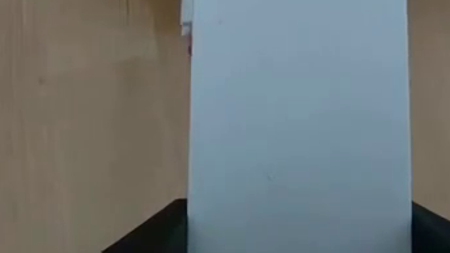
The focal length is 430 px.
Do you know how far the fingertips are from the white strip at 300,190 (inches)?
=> 0.8
